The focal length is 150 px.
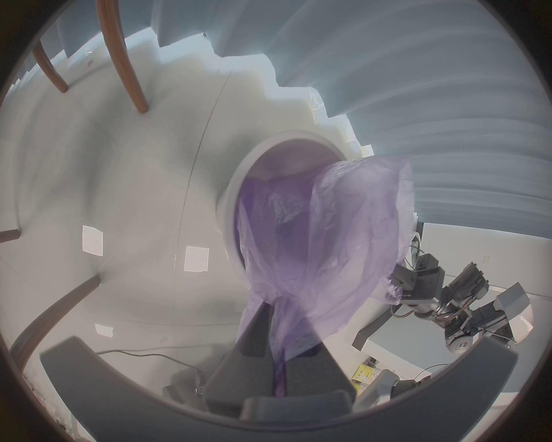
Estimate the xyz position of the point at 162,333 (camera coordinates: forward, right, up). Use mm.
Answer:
(287, -310, -307)

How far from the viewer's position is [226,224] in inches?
5.09

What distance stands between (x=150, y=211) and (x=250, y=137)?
312mm

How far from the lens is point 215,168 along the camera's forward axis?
13.30 inches

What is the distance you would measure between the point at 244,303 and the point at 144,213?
358mm

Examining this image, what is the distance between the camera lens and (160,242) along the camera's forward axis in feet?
0.946

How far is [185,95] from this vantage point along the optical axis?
0.881ft

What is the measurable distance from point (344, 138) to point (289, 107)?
299 mm

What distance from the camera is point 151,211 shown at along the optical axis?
0.897 ft

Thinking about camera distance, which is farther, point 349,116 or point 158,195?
point 349,116

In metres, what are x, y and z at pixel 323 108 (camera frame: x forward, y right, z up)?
(0.492, 0.191, 0.456)

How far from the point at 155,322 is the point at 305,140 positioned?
0.522 m

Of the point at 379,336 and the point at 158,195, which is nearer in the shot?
the point at 158,195

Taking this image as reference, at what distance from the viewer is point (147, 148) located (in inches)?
9.82

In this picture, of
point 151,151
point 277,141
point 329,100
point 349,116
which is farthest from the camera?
point 349,116

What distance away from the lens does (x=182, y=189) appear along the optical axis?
0.304m

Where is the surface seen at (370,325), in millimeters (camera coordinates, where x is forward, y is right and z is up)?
(975, 805, -876)

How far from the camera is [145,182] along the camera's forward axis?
25.9 cm

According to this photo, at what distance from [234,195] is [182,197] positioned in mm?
249

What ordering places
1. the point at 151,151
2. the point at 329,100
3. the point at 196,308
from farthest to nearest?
the point at 329,100 → the point at 196,308 → the point at 151,151

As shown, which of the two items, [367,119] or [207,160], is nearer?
[207,160]

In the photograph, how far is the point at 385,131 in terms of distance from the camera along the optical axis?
17.37 inches

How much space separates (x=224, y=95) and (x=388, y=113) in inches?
21.97
